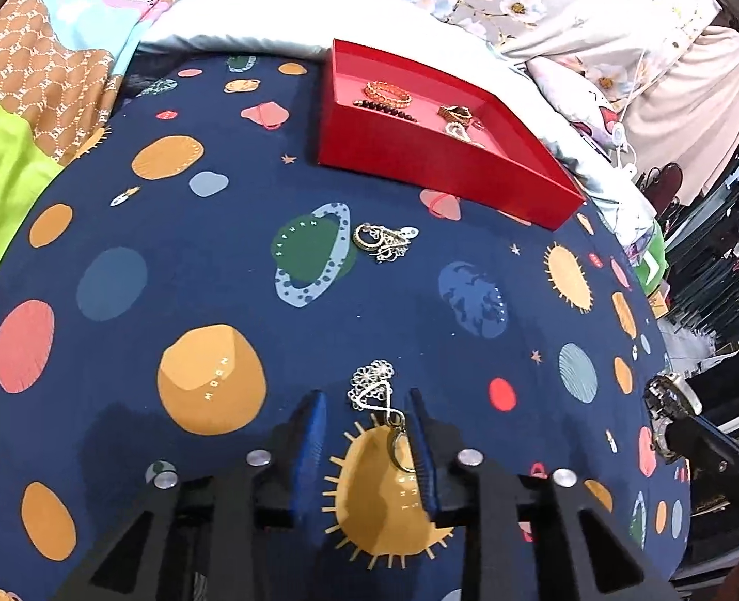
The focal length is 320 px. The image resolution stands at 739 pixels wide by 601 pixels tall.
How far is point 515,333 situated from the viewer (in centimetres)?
18.6

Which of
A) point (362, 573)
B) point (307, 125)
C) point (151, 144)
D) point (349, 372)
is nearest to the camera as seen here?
point (362, 573)

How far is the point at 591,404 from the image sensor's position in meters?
0.180

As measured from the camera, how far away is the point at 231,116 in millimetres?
213

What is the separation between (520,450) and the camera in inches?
5.64

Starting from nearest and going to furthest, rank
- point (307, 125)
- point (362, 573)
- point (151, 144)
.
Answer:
point (362, 573) → point (151, 144) → point (307, 125)

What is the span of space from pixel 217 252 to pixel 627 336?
364 mm

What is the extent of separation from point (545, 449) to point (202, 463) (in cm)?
17.5

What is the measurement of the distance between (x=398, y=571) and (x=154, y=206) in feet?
0.718

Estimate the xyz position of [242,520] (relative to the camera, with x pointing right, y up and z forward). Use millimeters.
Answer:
(-27, -46, 51)

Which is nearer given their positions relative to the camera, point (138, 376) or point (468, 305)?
point (138, 376)

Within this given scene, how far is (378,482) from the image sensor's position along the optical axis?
0.115 meters

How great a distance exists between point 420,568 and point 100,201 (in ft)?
0.838

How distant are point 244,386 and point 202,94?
0.911 ft

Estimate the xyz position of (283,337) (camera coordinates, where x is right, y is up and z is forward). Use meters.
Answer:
(-0.037, -0.016, 0.134)

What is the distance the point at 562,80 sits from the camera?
2.454ft

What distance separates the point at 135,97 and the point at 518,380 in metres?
0.407

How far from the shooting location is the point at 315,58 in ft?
1.028

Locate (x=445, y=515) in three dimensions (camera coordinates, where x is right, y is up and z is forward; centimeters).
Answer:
(1.9, -5.1, 6.2)

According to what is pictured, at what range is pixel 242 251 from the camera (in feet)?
0.491

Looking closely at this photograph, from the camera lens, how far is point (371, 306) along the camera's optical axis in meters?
0.159

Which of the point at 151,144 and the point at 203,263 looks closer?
the point at 203,263

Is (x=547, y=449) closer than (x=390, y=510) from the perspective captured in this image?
No
